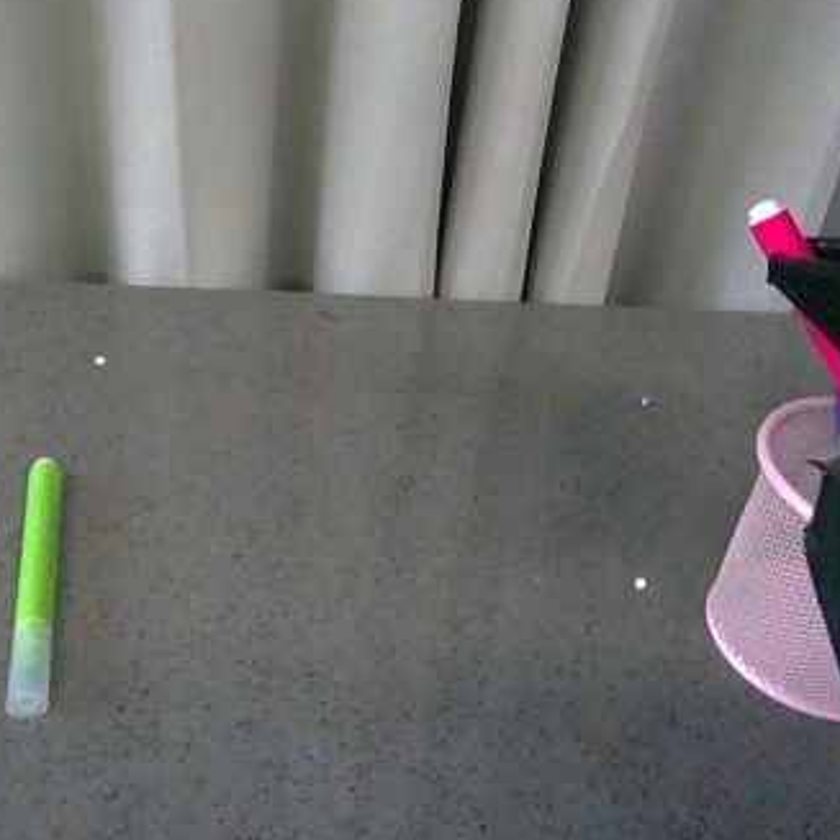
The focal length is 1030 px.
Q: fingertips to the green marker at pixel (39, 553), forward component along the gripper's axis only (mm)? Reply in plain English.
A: The forward offset of the green marker at pixel (39, 553) from the gripper's fingertips along the approach axis is 253mm.
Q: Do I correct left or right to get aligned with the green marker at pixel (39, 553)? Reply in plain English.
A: With the gripper as reference, the green marker at pixel (39, 553) sits to the left.
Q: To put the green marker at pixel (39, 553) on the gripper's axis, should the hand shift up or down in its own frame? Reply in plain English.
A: In the gripper's frame, pointing straight at the green marker at pixel (39, 553) requires the gripper to move down.
